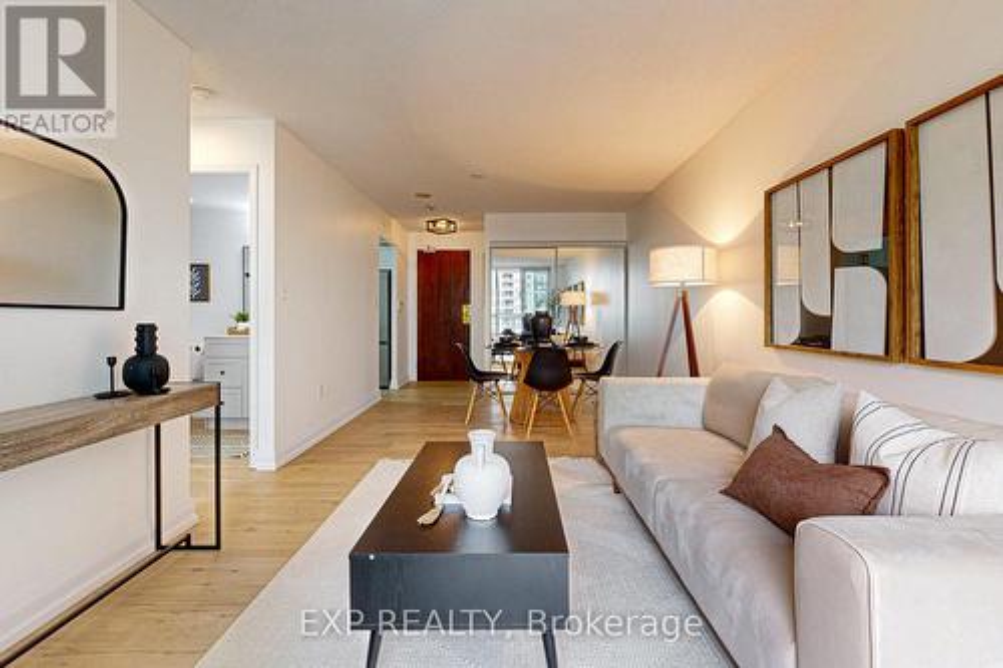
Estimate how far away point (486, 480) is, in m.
1.614
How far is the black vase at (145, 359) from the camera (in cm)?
217.6
